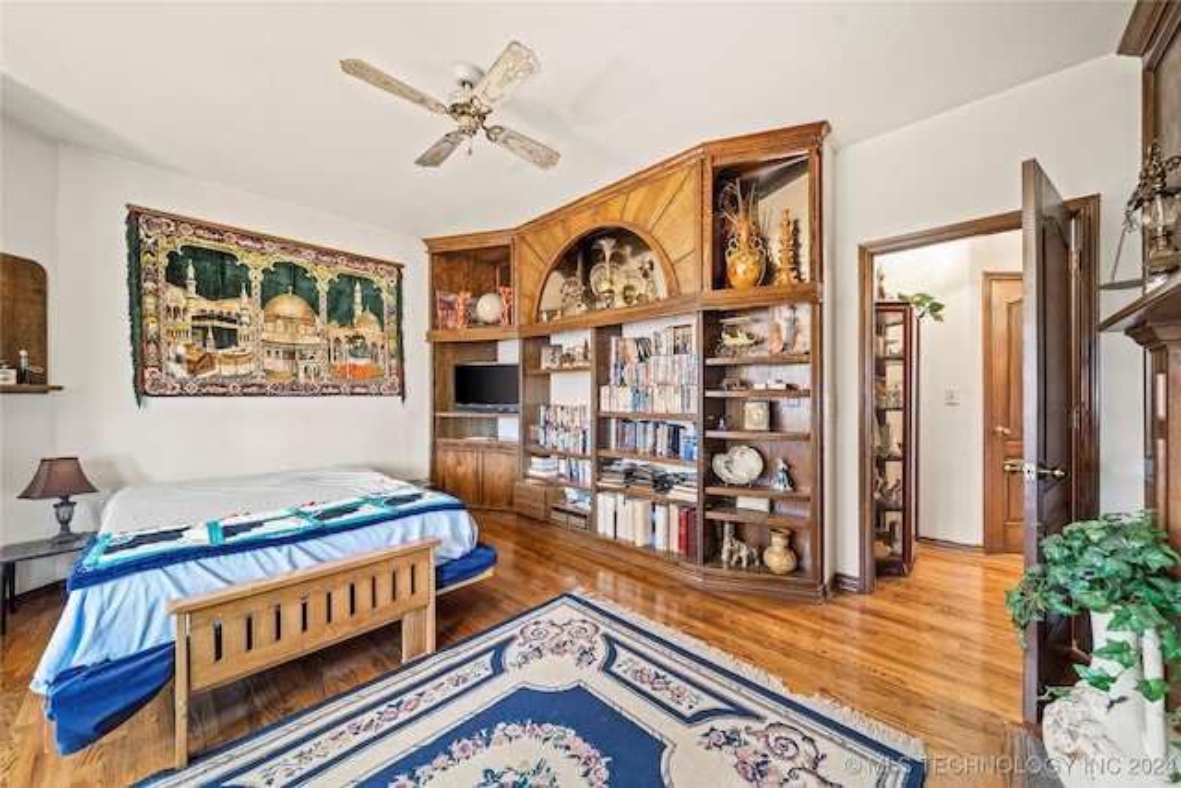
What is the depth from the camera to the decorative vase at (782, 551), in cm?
263.3
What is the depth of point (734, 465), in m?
2.799
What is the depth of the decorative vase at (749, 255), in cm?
270.1
